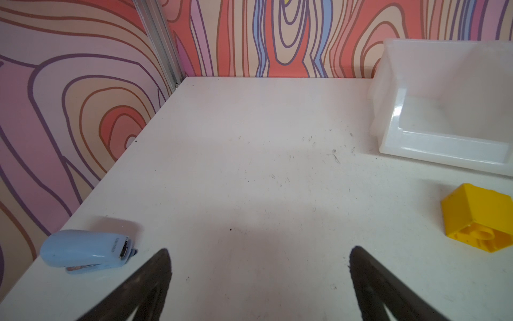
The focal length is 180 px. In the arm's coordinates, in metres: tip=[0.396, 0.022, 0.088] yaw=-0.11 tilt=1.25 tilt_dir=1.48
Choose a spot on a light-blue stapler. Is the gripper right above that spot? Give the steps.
Light-blue stapler: at (86, 251)
Where the gripper would land: (261, 292)
Offset right in the image ≈ -0.144 m
Offset up in the image ≈ 0.022 m
Image right, in the arm's axes = (cos(yaw), sin(yaw)) = (cos(-0.11), sin(-0.11)) = (0.994, -0.110)
Image up, in the arm's axes = (-sin(yaw), cos(yaw)) = (0.110, 0.994)
Move = offset right * image right + offset up * image up = -0.144 * (0.994, -0.110) + 0.022 * (0.110, 0.994) = (-0.141, 0.038) m
New position = tip + move = (0.396, 0.022) + (-0.141, 0.038) = (0.255, 0.060) m
Distance to move = sqrt((-0.141)^2 + 0.038^2) = 0.146 m
Lined up (within 0.02 m)? 0.146 >= 0.02, so no
